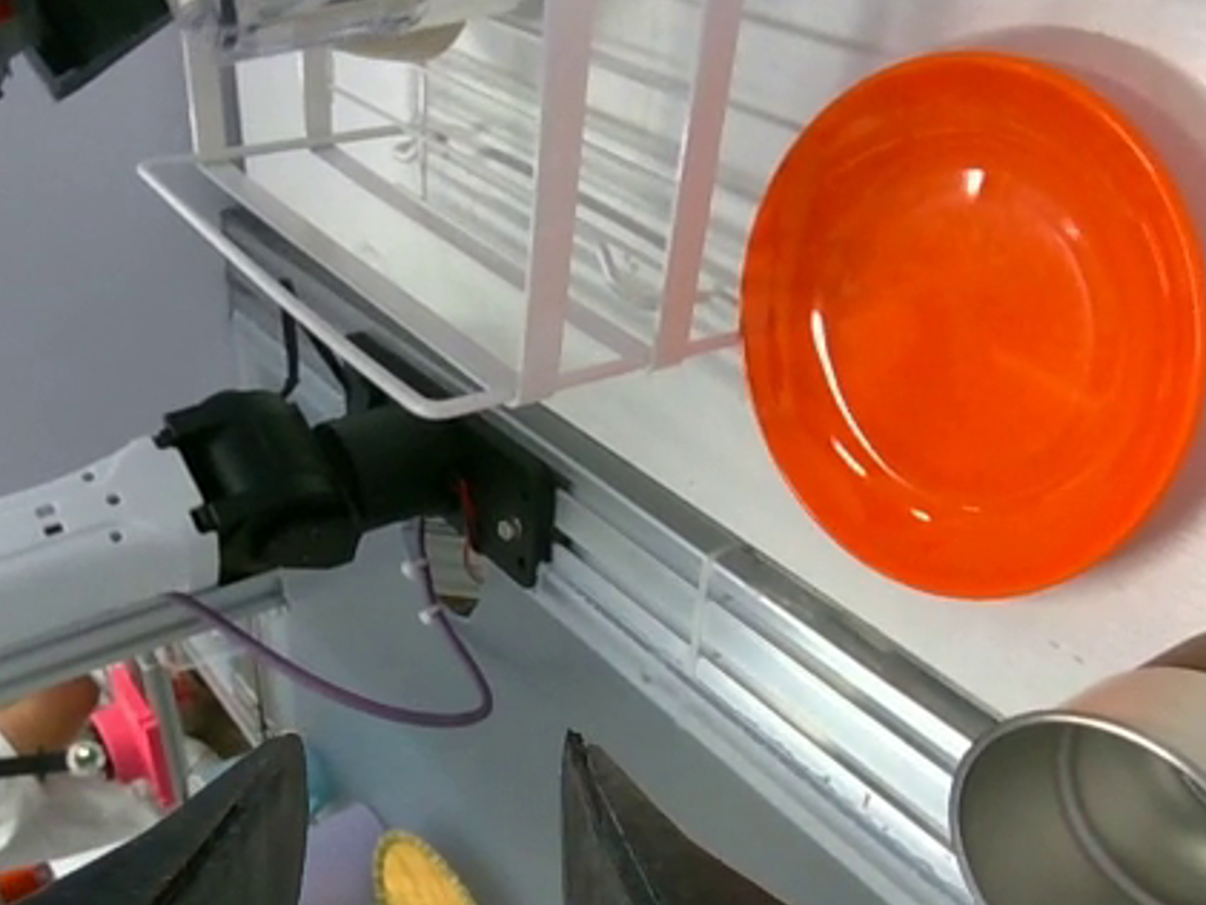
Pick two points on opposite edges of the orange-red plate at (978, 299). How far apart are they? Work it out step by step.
Actual size ≈ 14.7 cm
Edges: (976, 52), (976, 597)
Apparent size = 597 - 52 = 545 px
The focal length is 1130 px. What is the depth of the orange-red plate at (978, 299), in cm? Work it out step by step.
Distance = focal length * actual size / apparent size = 1130 * 14.7 / 545 = 30.5 cm
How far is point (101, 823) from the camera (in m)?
1.516
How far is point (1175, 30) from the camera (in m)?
0.257
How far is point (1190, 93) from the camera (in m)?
0.258
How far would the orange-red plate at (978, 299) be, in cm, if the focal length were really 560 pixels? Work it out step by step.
Distance = focal length * actual size / apparent size = 560 * 14.7 / 545 = 15.1 cm
